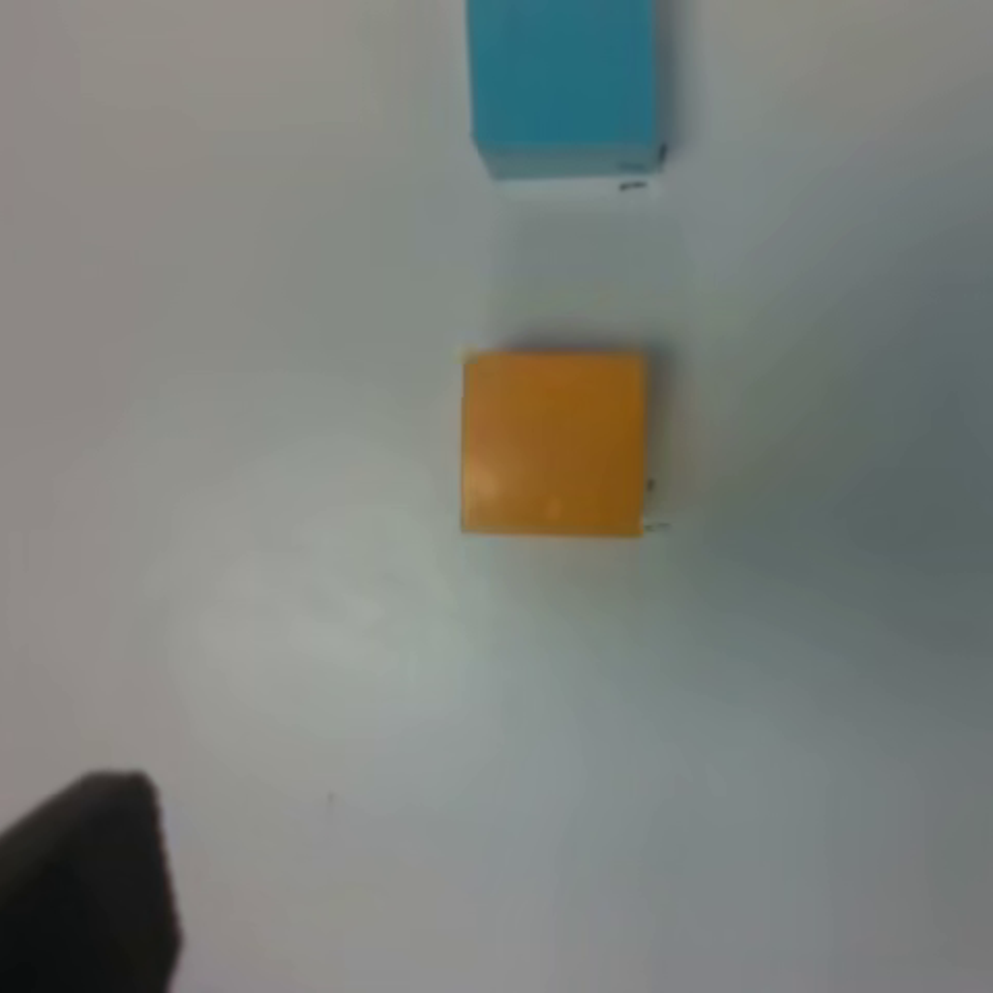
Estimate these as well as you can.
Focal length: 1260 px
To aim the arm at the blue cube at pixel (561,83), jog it 0.3 inches to the left and 2.0 inches up.
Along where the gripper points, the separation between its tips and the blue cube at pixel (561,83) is 7.7 inches.
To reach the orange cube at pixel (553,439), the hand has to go left.
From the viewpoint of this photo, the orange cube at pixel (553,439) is 11.1 inches away.
